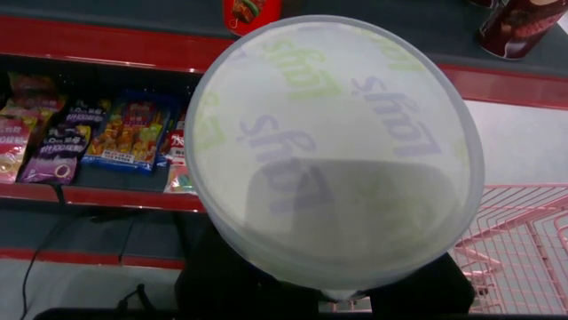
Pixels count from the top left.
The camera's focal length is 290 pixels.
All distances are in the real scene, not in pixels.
point-to-point distance the spot at (179, 239)–the spot at (58, 76): 60 centimetres
measured depth of the spot at (58, 76): 78 centimetres
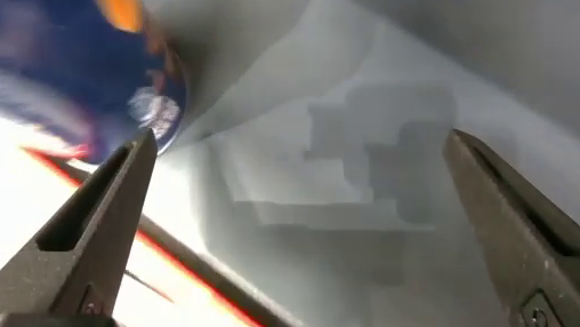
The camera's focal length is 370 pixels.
point-to-point distance the blue can @ (41, 64)–the spot at (212, 128): 8 centimetres
measured depth of the blue can @ (41, 64): 9 centimetres
